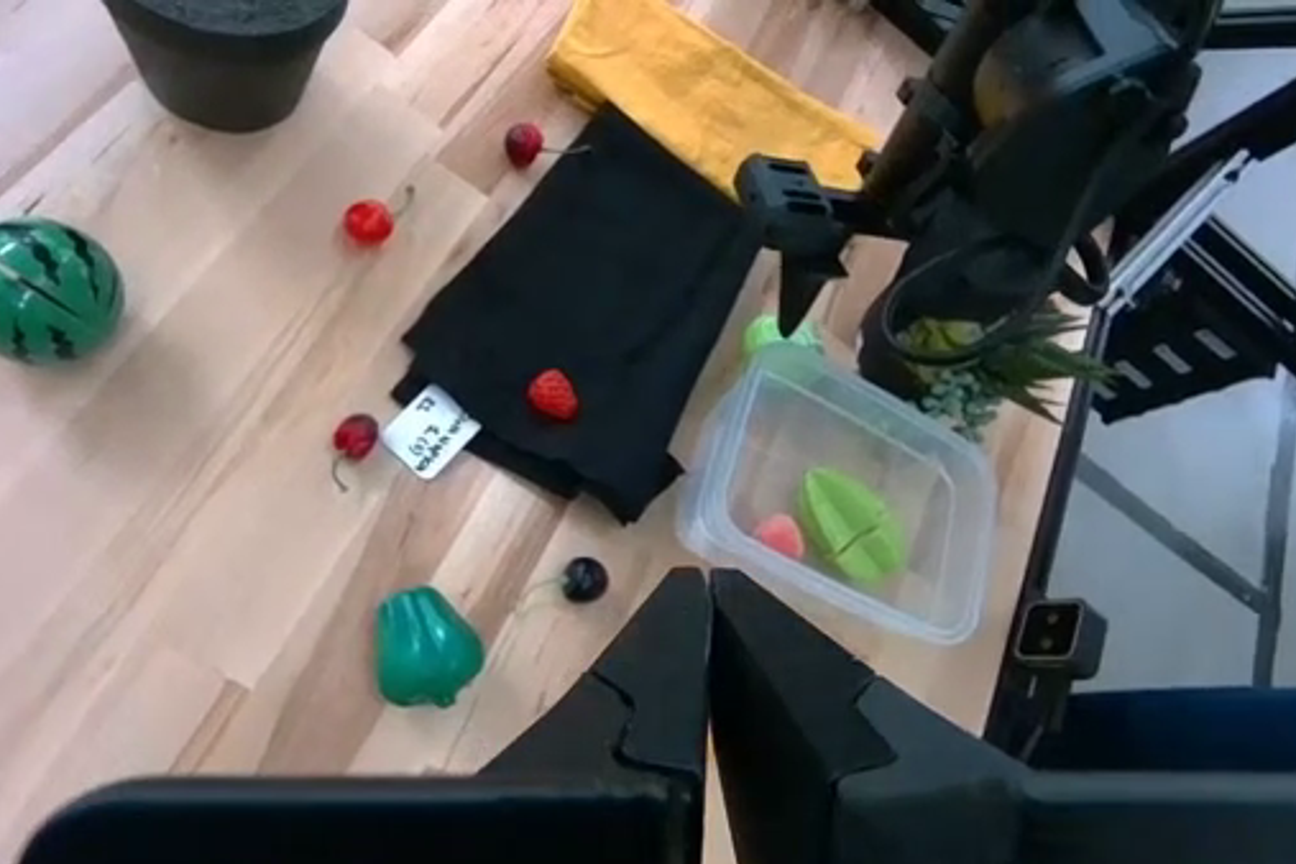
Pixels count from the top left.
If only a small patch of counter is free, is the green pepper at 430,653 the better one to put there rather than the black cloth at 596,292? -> yes
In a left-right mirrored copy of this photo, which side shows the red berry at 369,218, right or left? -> right
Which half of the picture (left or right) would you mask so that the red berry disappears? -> left
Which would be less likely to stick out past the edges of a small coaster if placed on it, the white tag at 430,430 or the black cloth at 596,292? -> the white tag
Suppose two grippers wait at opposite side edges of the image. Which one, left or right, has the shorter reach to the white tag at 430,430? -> left
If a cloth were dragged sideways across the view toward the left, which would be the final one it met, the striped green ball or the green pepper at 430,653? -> the striped green ball
